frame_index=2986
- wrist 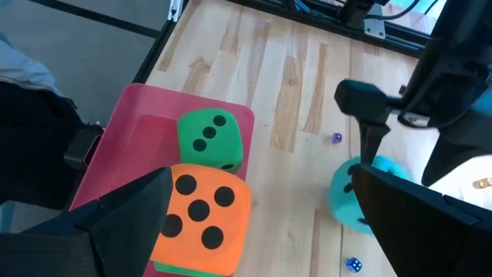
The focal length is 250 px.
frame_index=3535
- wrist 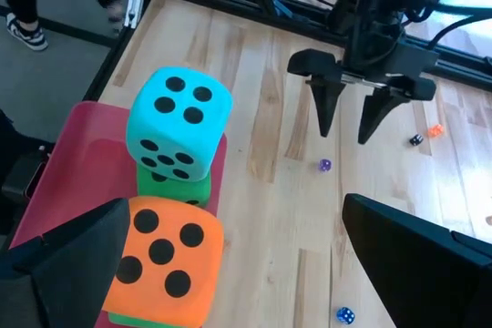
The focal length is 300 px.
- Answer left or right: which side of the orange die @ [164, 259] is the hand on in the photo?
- Right.
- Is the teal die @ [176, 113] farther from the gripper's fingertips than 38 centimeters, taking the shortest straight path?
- No.
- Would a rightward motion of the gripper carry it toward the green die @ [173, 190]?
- No.
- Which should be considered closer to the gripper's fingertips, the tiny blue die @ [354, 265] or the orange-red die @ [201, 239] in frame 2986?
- The orange-red die.
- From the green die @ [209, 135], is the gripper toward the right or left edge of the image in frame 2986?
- Right.
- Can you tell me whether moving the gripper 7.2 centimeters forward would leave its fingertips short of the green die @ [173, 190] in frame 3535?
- Yes.
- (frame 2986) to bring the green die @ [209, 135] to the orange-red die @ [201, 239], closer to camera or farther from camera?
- Closer.
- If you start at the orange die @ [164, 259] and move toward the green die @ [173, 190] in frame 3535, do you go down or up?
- Up.
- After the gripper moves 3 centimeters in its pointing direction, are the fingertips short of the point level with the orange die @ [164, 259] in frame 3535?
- Yes.
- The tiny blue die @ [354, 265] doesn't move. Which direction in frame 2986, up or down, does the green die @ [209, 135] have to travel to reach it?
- Down.
